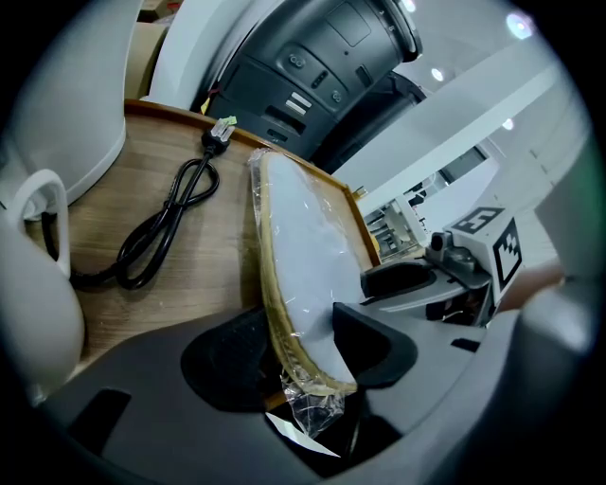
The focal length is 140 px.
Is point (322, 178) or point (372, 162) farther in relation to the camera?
point (372, 162)

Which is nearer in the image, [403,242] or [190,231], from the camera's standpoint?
[190,231]

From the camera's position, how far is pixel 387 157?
1.746 feet

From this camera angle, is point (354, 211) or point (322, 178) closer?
point (322, 178)

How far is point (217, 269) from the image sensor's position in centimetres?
10.2

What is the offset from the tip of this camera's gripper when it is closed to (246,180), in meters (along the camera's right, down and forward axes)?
(-0.073, -0.122, 0.046)

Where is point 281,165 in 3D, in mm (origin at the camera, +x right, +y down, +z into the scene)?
(-21, -79, 143)

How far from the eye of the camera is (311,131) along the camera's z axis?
596mm

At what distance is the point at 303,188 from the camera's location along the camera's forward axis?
0.482 ft

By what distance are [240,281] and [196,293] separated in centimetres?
3.6

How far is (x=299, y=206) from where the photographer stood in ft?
0.44

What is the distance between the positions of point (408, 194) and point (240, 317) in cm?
132.8

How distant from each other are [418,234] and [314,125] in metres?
0.73

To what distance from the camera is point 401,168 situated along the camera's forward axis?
0.49 meters

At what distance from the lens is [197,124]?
125 millimetres

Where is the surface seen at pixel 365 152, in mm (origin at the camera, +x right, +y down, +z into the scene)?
(320, -429, 610)

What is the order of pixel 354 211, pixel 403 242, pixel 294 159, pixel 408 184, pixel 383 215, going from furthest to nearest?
pixel 383 215 → pixel 403 242 → pixel 408 184 → pixel 354 211 → pixel 294 159

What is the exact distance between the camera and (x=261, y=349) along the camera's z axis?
7.8 cm

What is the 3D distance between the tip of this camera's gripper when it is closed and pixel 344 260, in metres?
0.05

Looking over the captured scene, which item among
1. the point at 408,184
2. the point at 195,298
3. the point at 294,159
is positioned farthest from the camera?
the point at 408,184

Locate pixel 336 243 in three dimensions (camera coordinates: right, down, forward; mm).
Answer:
(35, 5, 138)

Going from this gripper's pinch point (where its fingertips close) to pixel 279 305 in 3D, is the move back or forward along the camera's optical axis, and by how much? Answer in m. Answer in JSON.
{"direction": "back", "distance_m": 0.020}

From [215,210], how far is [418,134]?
77.0 centimetres

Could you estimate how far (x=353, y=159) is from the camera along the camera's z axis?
66.1cm

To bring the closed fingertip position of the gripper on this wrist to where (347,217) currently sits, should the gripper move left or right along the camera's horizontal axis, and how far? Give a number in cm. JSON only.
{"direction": "right", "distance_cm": 9.0}

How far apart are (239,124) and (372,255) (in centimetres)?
67.3

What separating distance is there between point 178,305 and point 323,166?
3.515ft
